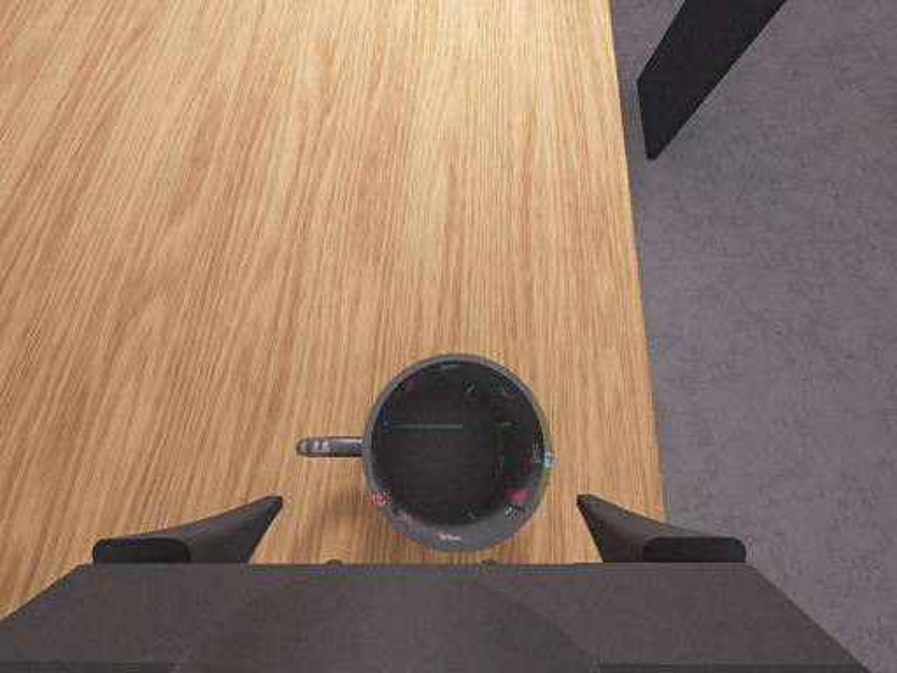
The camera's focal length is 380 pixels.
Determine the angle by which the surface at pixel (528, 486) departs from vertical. 1°
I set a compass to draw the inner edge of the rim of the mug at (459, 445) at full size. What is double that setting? 8.9 cm
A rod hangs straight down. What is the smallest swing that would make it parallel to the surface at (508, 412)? 0°
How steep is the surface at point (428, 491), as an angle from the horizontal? 0°
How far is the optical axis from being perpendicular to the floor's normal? 71°
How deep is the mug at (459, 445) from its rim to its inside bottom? 8.1 cm
